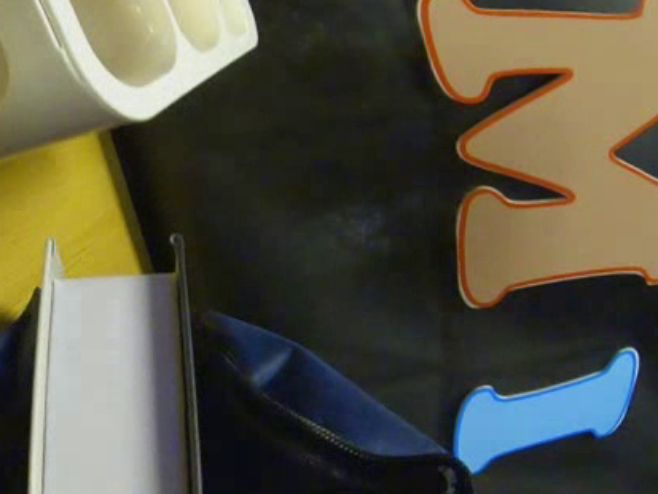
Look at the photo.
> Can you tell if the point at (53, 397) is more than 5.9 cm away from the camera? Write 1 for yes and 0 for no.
1
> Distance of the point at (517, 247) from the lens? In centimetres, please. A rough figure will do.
approximately 47 cm
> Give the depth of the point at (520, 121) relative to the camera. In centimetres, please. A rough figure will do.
approximately 42 cm
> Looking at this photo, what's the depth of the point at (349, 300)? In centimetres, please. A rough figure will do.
approximately 50 cm
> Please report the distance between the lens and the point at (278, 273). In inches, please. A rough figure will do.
approximately 19 in
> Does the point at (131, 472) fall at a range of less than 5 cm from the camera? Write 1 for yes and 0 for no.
0
